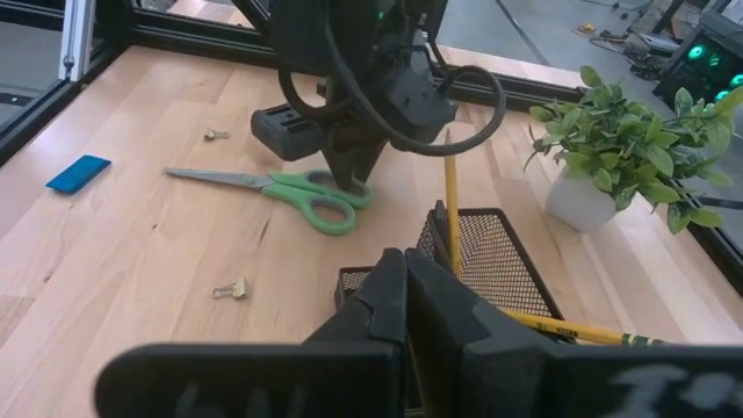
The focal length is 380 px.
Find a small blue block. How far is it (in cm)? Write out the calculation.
Pixel: (88, 166)
Edge pixels: (57, 191), (99, 158)
Size in pixels = √((99 − 57)² + (191 − 158)²) = 53 px
Real size ≈ 4.5 cm
Depth = focal length × real size ÷ size in pixels = 380 × 4.5 ÷ 53 = 32.3 cm
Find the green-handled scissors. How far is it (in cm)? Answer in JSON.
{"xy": [303, 189], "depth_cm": 36.3}
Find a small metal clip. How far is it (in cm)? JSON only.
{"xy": [236, 290], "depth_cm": 28.1}
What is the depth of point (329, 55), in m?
0.211
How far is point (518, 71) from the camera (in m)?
0.648
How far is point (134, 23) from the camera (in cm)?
48.7
